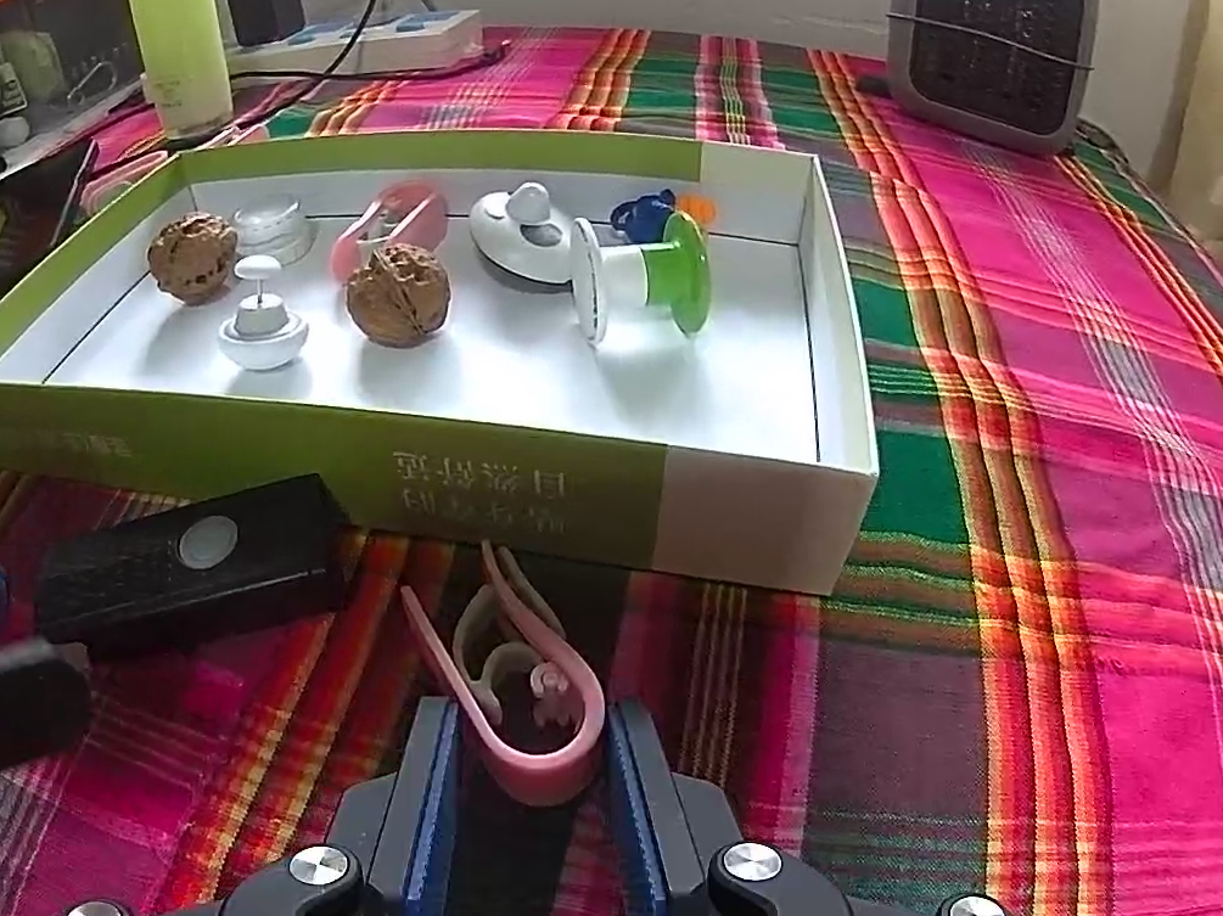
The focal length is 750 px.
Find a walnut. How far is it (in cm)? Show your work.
Pixel: (397, 297)
Endpoints: (363, 333), (436, 259)
Span in pixels = sqrt((436 - 363)^2 + (333 - 259)^2) = 104 px
Real span: about 2.8 cm
Depth = focal length * real span / span in pixels = 750 * 2.8 / 104 = 20.2 cm
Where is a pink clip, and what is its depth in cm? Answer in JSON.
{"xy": [410, 214], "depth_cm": 22.1}
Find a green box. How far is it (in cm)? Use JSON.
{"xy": [722, 456], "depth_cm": 12.1}
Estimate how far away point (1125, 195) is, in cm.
29.2
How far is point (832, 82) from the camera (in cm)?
37.6
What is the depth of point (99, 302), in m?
0.228
